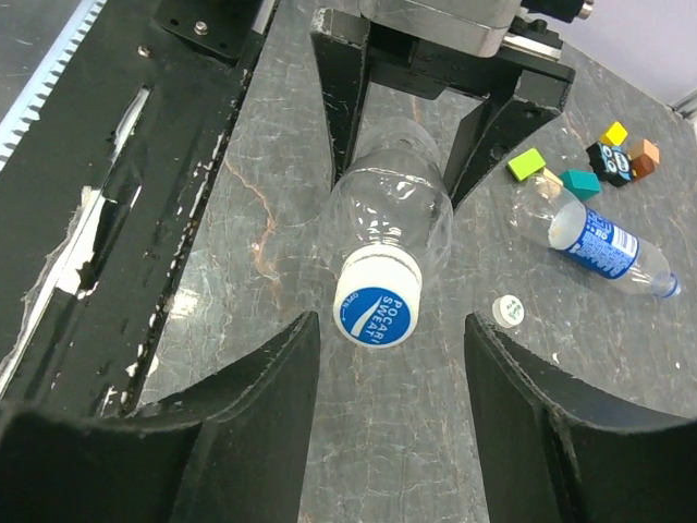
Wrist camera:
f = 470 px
Seen from the camera, is the motion left or right when the hand shifts sideways from where the small white cap at x=505, y=307 is to where the label at x=374, y=316 is?
Answer: left
Sorting detections by x descending, would the small white cap at x=505, y=307 come before or after an object sitting exactly at the image centre?
Answer: before
If the items were numbered upward starting from the bottom of the picture, which of the bottle at x=387, y=217 or the label at x=374, y=316 gets the smaller number?
Answer: the label
In a y-up frame laid over the photo, is the y component of the offset vector from the small white cap at x=505, y=307 toward the bottle at x=387, y=217 negative or positive?
Answer: positive
